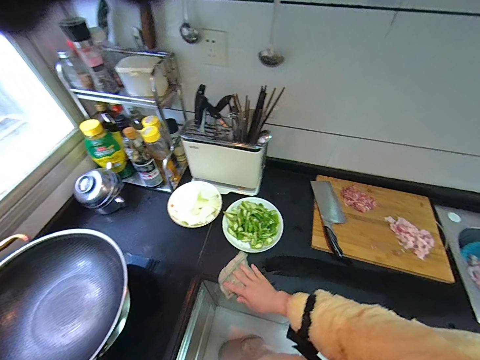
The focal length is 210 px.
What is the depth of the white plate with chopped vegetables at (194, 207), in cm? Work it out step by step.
Endpoints: (166, 204), (222, 204)
Actual size ≈ 19.2 cm
Size in the image = 222 − 166 = 56 px
Depth = focal length × actual size ÷ size in the image = 210 × 19.2 ÷ 56 = 72.0 cm
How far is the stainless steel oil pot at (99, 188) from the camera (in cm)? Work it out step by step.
Endpoints: (78, 202), (121, 180)
Actual size ≈ 17.0 cm
Size in the image = √((121 − 78)² + (202 − 180)²) = 48 px
Depth = focal length × actual size ÷ size in the image = 210 × 17.0 ÷ 48 = 74.4 cm
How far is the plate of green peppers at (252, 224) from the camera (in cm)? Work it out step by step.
Endpoints: (221, 224), (283, 224)
Actual size ≈ 20.7 cm
Size in the image = 283 − 221 = 62 px
Depth = focal length × actual size ÷ size in the image = 210 × 20.7 ÷ 62 = 70.1 cm
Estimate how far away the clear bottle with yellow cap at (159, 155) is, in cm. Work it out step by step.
Endpoints: (146, 126), (178, 183)
Actual size ≈ 23.4 cm
Size in the image = √((178 − 146)² + (183 − 126)²) = 65 px
Depth = focal length × actual size ÷ size in the image = 210 × 23.4 ÷ 65 = 75.6 cm
